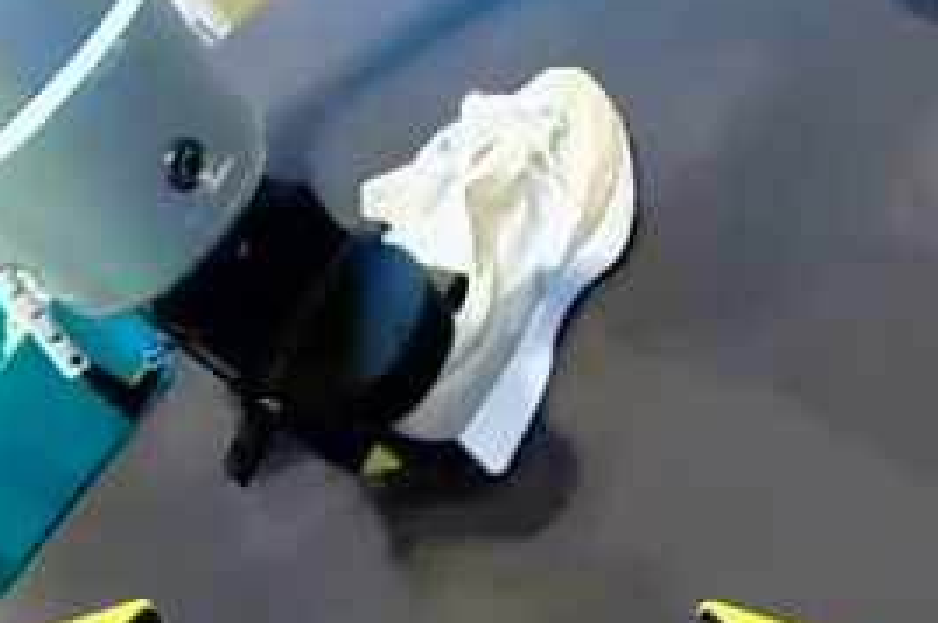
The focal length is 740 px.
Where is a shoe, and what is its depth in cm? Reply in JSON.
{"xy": [519, 197], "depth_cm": 38.1}
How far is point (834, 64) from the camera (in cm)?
43.5
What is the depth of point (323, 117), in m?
0.769
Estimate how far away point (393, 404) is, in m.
0.265
